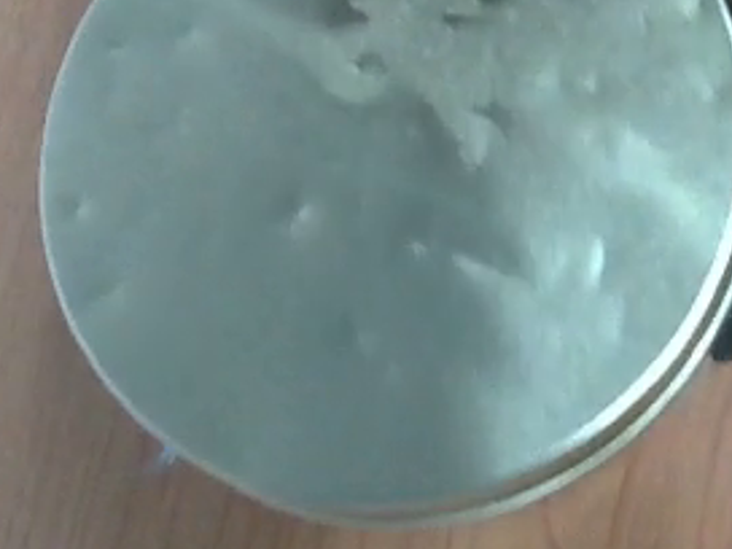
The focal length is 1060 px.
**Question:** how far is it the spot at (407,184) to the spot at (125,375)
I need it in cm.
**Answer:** 4

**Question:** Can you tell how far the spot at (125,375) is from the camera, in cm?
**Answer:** 12

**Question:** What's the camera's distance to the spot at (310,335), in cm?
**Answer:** 12

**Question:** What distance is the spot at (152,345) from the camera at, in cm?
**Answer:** 12

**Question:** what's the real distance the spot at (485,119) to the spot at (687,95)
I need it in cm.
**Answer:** 2

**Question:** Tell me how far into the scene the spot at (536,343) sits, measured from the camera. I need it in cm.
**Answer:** 11

